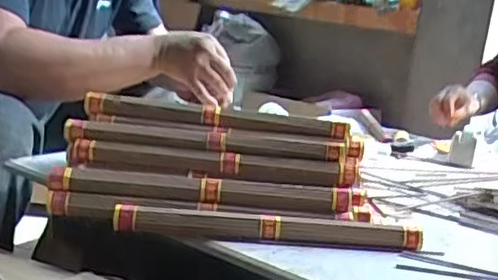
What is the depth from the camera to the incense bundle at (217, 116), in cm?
75.4
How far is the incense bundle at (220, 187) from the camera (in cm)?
66.4
